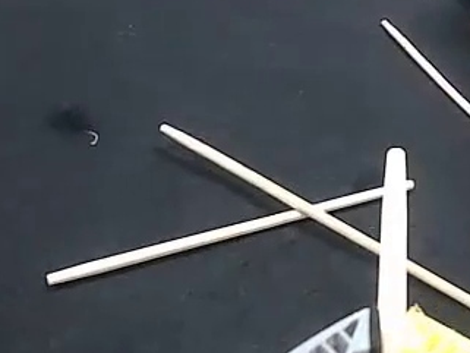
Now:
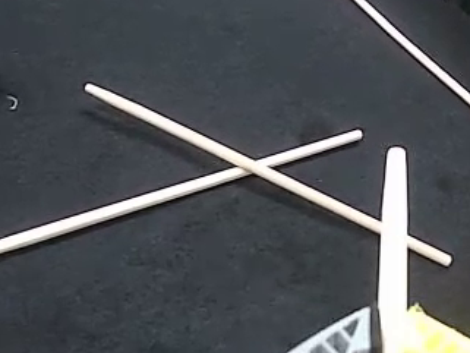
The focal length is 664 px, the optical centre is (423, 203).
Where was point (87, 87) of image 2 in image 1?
[162, 126]
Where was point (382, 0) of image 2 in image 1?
[438, 56]
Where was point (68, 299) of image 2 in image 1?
[132, 327]
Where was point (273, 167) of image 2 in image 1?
[328, 212]
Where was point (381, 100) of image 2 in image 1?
[433, 152]
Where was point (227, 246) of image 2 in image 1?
[282, 286]
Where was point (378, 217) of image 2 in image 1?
[425, 266]
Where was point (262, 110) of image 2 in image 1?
[321, 156]
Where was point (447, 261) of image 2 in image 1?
out of view
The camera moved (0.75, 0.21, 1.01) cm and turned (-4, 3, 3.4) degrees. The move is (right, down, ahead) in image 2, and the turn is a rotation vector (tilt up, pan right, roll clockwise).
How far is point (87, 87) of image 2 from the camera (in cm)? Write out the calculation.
In image 1: (162, 126)
Lens distortion: small
Corrected for the turn = (162, 126) rotated by (4, -3, -3.4) degrees = (112, 94)
Disparity in x = 112 - 87 = 25 px
Pixels from centre = 112 - 423 = -311 px
Depth = (focal length * move right - pixels from centre * move ahead) / disparity = (664 * 0.75 - (-311) * 1.01) / 25 = (498 - (-314.11)) / 25 = 812.11 / 25 = 32.5 cm
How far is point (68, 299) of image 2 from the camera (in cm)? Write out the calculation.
In image 1: (132, 327)
Lens distortion: small
Corrected for the turn = (132, 327) rotated by (4, -3, -3.4) degrees = (100, 300)
Disparity in x = 100 - 68 = 32 px
Pixels from centre = 100 - 423 = -323 px
Depth = (focal length * move right - pixels from centre * move ahead) / disparity = (664 * 0.75 - (-323) * 1.01) / 32 = (498 - (-326.23)) / 32 = 824.23 / 32 = 25.8 cm
